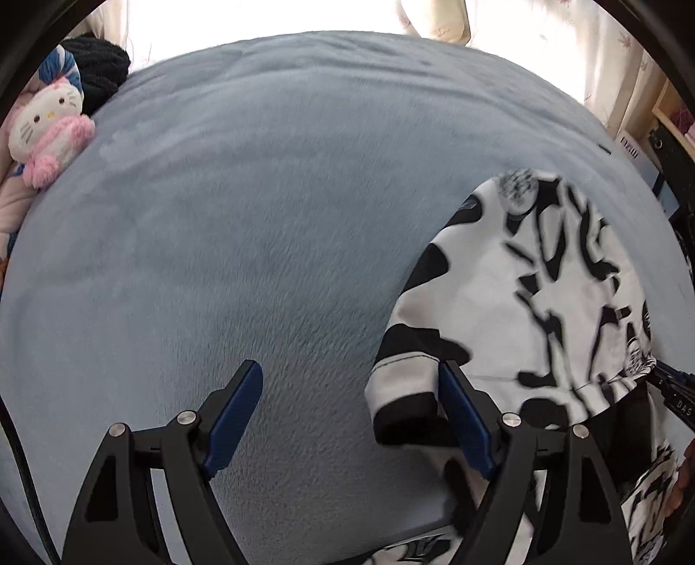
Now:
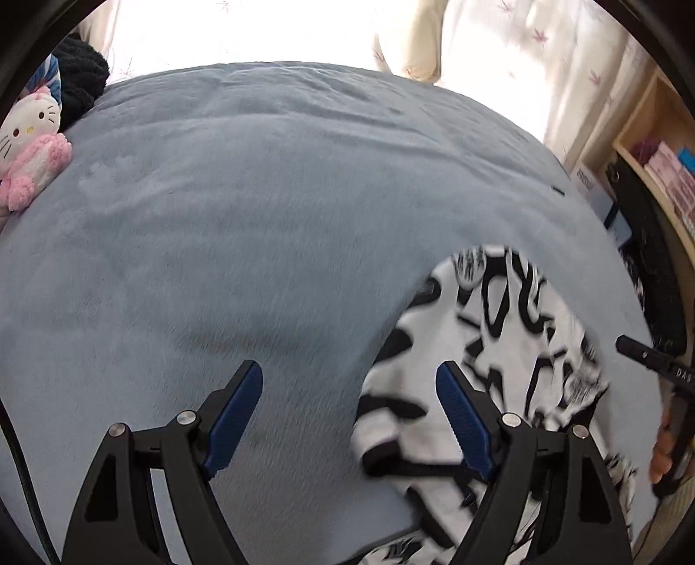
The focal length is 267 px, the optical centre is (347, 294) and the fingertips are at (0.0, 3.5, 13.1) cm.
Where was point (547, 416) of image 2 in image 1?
[611, 381]
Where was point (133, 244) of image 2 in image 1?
[146, 191]
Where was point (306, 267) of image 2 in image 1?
[324, 192]
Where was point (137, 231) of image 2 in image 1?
[151, 179]
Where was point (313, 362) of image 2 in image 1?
[329, 294]
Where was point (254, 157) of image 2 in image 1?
[273, 102]
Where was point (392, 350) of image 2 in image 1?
[424, 275]
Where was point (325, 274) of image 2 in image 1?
[345, 198]
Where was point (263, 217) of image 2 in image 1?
[279, 148]
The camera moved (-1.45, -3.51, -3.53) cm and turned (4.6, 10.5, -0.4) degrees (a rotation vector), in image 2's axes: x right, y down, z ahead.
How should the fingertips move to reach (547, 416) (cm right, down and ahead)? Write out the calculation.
Match in image 1: (611, 381)
Lens distortion: too large to triangulate
Estimated depth ≈ 18.3 cm
Right of the camera ≈ 19.3 cm
Down from the camera ≈ 11.8 cm
Offset = (right, down, depth) - fingertips = (19.3, 11.8, 18.3) - (0.0, 3.5, 13.1) = (19.3, 8.3, 5.2) cm
Between the fingers? no
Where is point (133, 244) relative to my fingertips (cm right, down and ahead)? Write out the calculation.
Match in image 1: (146, 191)
Lens distortion: too large to triangulate
Estimated depth ≈ 18.2 cm
Right of the camera ≈ -19.5 cm
Down from the camera ≈ -4.5 cm
Offset = (right, down, depth) - fingertips = (-19.5, -4.5, 18.2) - (0.0, 3.5, 13.1) = (-19.5, -8.0, 5.1) cm
Between the fingers? no
